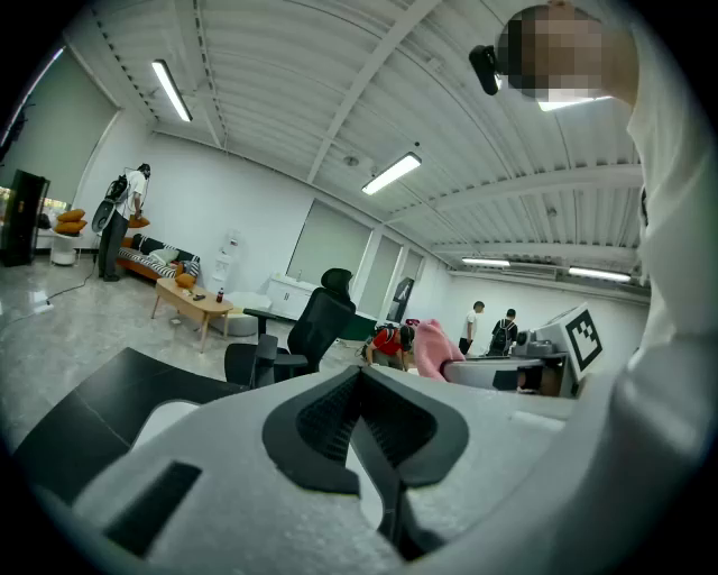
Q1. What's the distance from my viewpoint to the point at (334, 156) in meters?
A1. 2.32

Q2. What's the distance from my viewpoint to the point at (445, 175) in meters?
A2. 2.03

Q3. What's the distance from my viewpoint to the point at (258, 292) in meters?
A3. 2.90

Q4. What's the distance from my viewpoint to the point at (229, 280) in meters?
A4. 2.59

